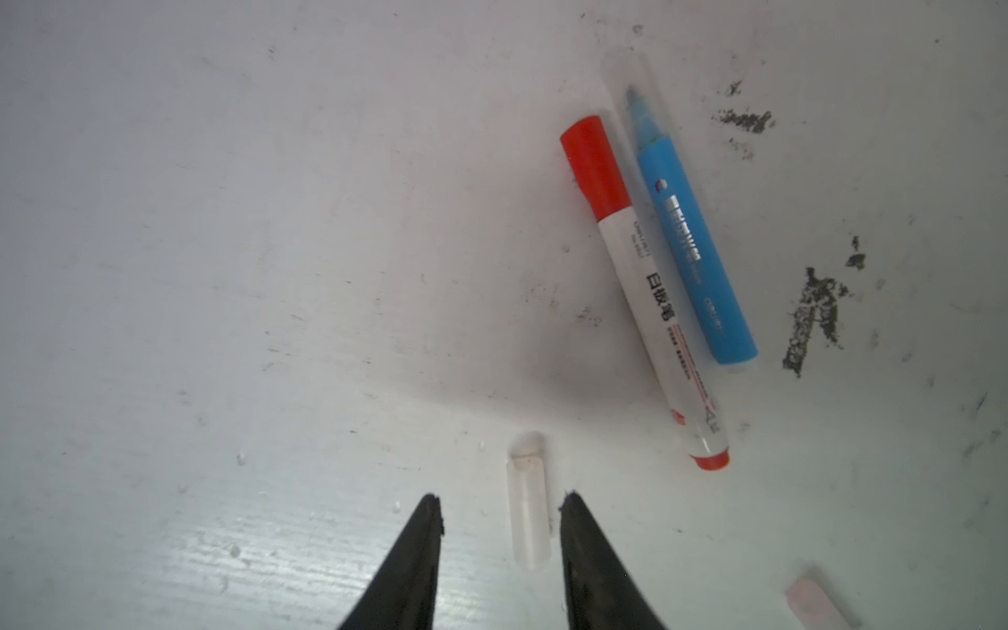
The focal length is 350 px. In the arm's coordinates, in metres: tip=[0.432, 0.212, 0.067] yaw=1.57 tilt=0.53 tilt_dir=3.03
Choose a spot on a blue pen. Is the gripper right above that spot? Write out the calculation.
Blue pen: pixel (693, 245)
Where the gripper would land: (490, 445)
Gap right in the image ~ 0.085 m
Gap up in the image ~ 0.078 m
Image right, in the arm's axes = (cos(yaw), sin(yaw)) = (cos(1.57), sin(1.57)) = (0.001, 1.000)
Image up, in the arm's axes = (-sin(yaw), cos(yaw)) = (-1.000, 0.001)
Move = gap right * image right + gap up * image up = 0.085 * (0.001, 1.000) + 0.078 * (-1.000, 0.001) = (-0.078, 0.085) m
Goal = tip + move = (0.432, 0.212) + (-0.078, 0.085) = (0.354, 0.297) m
Distance to move = sqrt((-0.078)**2 + 0.085**2) = 0.115 m
Lined up (within 0.02 m)? 0.115 >= 0.02, so no
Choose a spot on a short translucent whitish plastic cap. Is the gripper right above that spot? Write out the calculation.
Short translucent whitish plastic cap: pixel (528, 507)
Where the gripper would land: (490, 445)
Gap right in the image ~ 0.016 m
Gap up in the image ~ -0.024 m
Image right, in the arm's axes = (cos(yaw), sin(yaw)) = (cos(1.57), sin(1.57)) = (0.001, 1.000)
Image up, in the arm's axes = (-sin(yaw), cos(yaw)) = (-1.000, 0.001)
Move = gap right * image right + gap up * image up = 0.016 * (0.001, 1.000) + (-0.024) * (-1.000, 0.001) = (0.024, 0.016) m
Goal = tip + move = (0.432, 0.212) + (0.024, 0.016) = (0.456, 0.228) m
Distance to move = sqrt(0.024**2 + 0.016**2) = 0.029 m
Lined up (within 0.02 m)? 0.029 >= 0.02, so no
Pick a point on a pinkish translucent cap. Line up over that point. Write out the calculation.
Pinkish translucent cap: pixel (812, 599)
Where the gripper would land: (490, 445)
Gap right in the image ~ 0.144 m
Gap up in the image ~ -0.068 m
Image right, in the arm's axes = (cos(yaw), sin(yaw)) = (cos(1.57), sin(1.57)) = (0.001, 1.000)
Image up, in the arm's axes = (-sin(yaw), cos(yaw)) = (-1.000, 0.001)
Move = gap right * image right + gap up * image up = 0.144 * (0.001, 1.000) + (-0.068) * (-1.000, 0.001) = (0.068, 0.144) m
Goal = tip + move = (0.432, 0.212) + (0.068, 0.144) = (0.500, 0.356) m
Distance to move = sqrt(0.068**2 + 0.144**2) = 0.159 m
Lined up already (within 0.02 m)? 0.159 >= 0.02, so no
